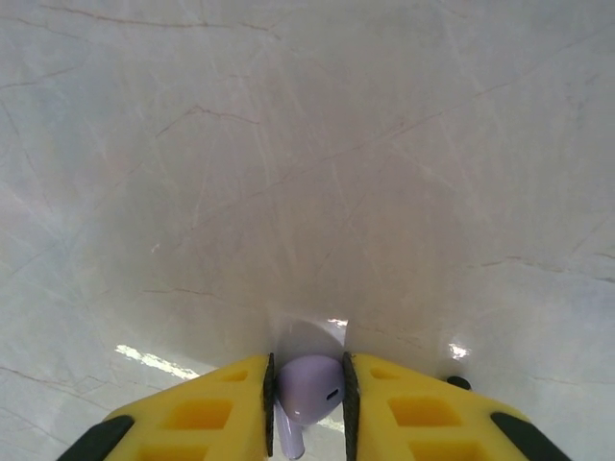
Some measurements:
The image puts the loose earbud at [309, 392] at a depth of 8.6 cm.
Point [170, 37] has a depth from the camera of 6.8 cm.
The range from the camera to point [510, 191] is 7.1 cm.
